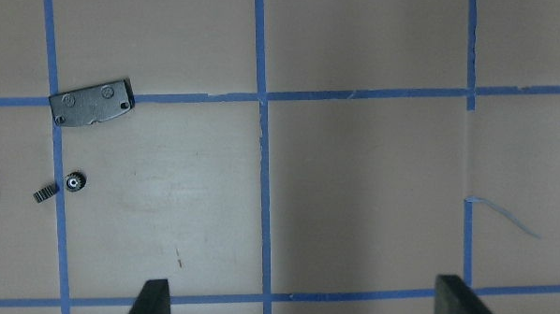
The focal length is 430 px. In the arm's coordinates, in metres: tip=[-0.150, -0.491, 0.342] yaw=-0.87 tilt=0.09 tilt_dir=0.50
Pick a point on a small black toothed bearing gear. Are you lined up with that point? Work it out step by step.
Small black toothed bearing gear: pixel (74, 179)
Where the gripper would land: (273, 172)
Offset right in the picture ≈ -0.229 m
Offset up in the picture ≈ -0.003 m
Picture right, in the arm's axes = (cos(yaw), sin(yaw)) = (cos(-0.87), sin(-0.87)) = (0.645, -0.764)
Picture up, in the arm's axes = (-sin(yaw), cos(yaw)) = (0.764, 0.645)
Move = offset right × picture right + offset up × picture up = -0.229 × (0.645, -0.764) + (-0.003) × (0.764, 0.645) = (-0.150, 0.173) m
New position = tip + move = (-0.150, -0.491) + (-0.150, 0.173) = (-0.300, -0.318) m
Length of the move = √((-0.150)² + 0.173²) = 0.229 m
Lined up (within 0.02 m)? 0.229 ≥ 0.02, so no
